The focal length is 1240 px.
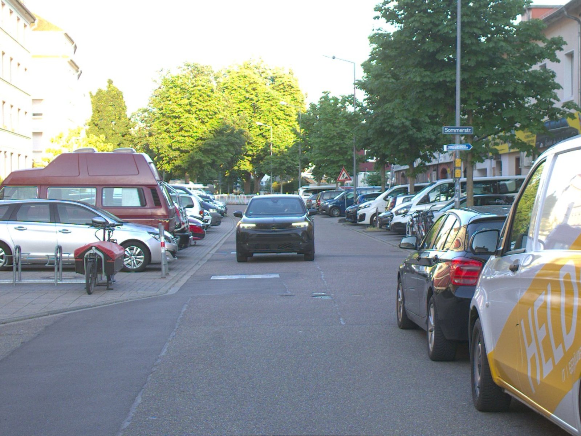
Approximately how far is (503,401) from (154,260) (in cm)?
1702

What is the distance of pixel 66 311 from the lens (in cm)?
1758

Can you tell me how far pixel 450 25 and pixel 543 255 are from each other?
2852cm

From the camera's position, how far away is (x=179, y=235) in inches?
1004

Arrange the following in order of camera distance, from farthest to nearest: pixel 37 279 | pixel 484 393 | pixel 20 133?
pixel 20 133 → pixel 37 279 → pixel 484 393

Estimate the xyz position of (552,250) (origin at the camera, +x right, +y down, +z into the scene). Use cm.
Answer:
(148, 18, 700)

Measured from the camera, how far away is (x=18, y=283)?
21.3m

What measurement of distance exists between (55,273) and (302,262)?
6.26 meters

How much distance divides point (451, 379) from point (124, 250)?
1060 cm

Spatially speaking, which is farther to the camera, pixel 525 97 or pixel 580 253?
pixel 525 97

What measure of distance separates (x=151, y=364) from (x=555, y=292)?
6.00 m

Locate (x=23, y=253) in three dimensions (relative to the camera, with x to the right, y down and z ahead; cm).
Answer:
(-531, 69, 2476)

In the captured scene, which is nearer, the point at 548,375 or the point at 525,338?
the point at 548,375

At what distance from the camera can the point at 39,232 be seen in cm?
2487

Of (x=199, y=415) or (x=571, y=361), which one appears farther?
(x=199, y=415)

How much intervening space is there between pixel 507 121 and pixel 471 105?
10.6 feet

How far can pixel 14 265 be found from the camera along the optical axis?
24814 mm

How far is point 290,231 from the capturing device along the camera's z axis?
91.2ft

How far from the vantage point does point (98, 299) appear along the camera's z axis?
61.6 ft

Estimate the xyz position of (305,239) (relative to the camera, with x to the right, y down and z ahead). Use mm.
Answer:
(342, 480, 27938)

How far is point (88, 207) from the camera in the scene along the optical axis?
82.5 ft

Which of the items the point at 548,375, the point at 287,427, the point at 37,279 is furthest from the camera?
the point at 37,279

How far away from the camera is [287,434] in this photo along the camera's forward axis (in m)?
8.11
